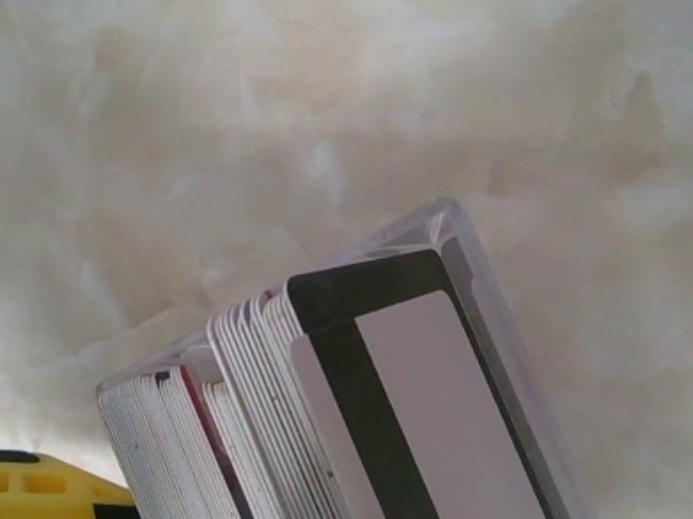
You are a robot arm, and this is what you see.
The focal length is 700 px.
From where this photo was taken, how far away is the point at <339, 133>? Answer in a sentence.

The distance from the camera to the point at <339, 133> is 180 millimetres.

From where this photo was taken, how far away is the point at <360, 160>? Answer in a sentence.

The distance from the camera to the point at <360, 160> is 178 millimetres.

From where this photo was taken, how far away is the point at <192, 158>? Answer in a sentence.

The distance from the camera to the point at <192, 158> is 199 millimetres.

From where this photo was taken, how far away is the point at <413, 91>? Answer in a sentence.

The distance from the camera to the point at <413, 91> is 172 millimetres.

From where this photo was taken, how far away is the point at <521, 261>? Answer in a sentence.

The distance from the camera to the point at <521, 261> is 163 millimetres.

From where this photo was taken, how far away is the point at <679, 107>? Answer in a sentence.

The distance from the camera to the point at <679, 107> is 148 millimetres.

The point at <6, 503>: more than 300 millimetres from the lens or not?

No

